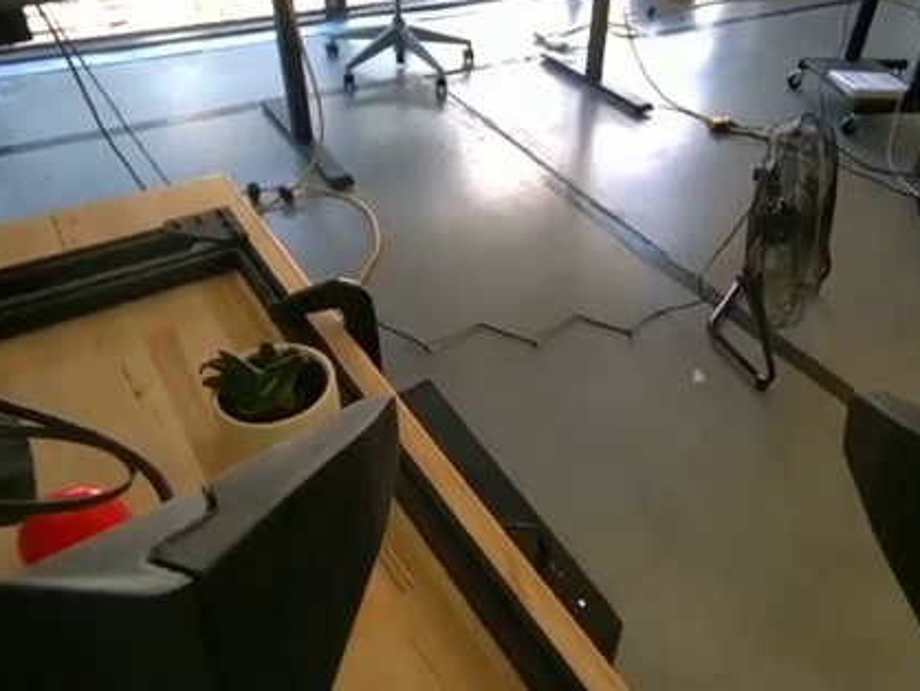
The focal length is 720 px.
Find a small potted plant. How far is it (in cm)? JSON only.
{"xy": [274, 390], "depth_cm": 44.3}
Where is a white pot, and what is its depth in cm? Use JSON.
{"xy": [234, 436], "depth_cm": 43.5}
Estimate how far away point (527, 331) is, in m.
1.94
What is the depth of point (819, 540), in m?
1.49
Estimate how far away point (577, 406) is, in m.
1.74
